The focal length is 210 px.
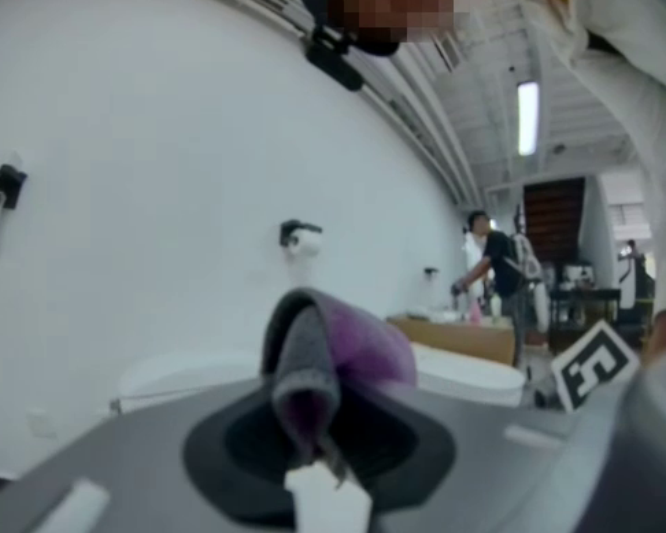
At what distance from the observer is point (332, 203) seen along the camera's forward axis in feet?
3.644

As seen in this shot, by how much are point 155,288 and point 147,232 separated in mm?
178

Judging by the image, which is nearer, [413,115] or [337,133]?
[337,133]

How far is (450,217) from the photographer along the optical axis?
3337mm

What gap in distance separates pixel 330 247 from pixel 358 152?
0.778 m

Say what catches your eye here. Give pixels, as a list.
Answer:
- cloth (330, 350)

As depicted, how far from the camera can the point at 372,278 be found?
134.7cm

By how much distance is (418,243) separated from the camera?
2.035 m

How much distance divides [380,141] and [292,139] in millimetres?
1036

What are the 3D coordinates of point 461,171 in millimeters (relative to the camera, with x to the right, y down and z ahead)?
(1959, -1424, 2756)

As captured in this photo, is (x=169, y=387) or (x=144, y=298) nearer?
(x=169, y=387)

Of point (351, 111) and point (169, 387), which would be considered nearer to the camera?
point (169, 387)

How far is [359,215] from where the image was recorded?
4.237 feet

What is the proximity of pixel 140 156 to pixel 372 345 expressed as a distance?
829 mm

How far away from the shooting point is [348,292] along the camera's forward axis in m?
1.166

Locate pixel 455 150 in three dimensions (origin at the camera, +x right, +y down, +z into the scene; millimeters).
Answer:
(1550, -1442, 2218)

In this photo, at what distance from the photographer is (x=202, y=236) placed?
24.18 inches

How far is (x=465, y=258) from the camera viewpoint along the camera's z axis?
424.7cm
